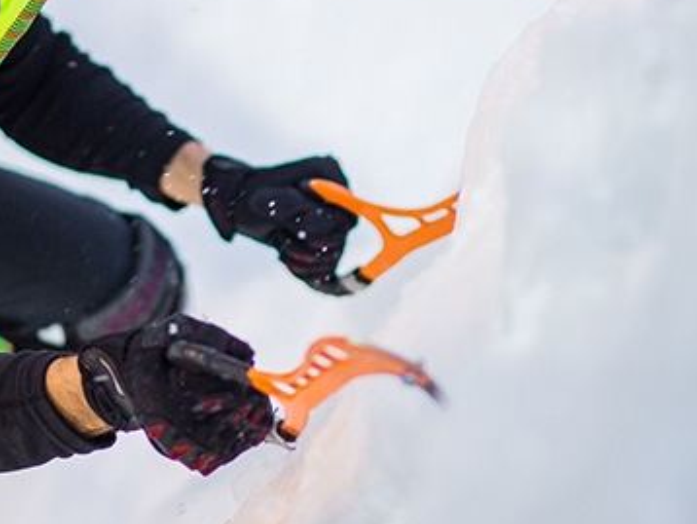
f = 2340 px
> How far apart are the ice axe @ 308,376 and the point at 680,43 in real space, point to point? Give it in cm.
39
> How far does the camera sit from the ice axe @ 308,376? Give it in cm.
181
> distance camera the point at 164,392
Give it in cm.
179
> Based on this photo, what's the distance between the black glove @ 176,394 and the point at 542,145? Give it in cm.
35
